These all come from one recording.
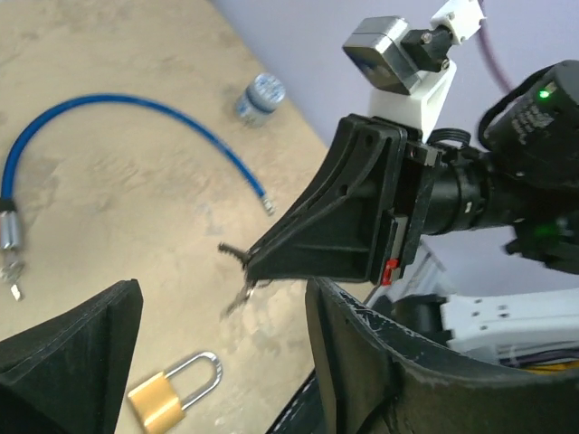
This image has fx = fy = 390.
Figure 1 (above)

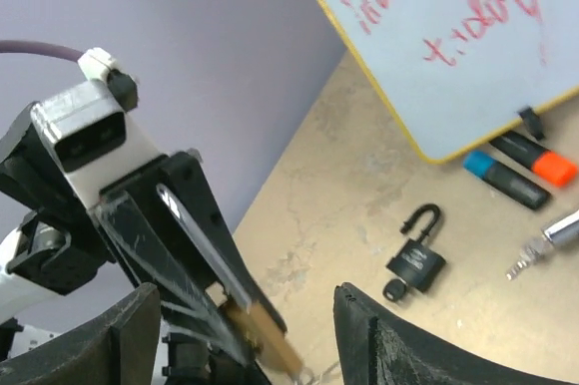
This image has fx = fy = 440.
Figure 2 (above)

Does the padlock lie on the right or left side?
Right.
